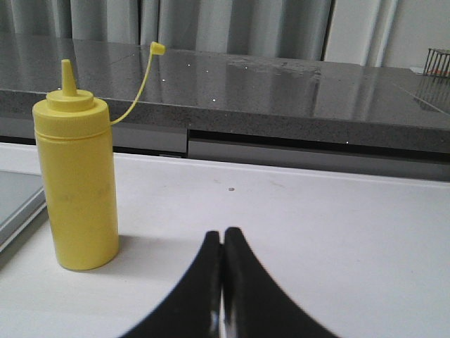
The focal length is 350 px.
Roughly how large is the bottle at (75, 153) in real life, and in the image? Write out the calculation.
Actual size ≈ 19.9 cm
Edge pixels: (64, 60), (90, 268)
Size in pixels = sqrt((90 - 64)^2 + (268 - 60)^2) = 210 px
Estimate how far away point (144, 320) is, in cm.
6.8
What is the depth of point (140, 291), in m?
0.332
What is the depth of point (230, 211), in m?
0.466
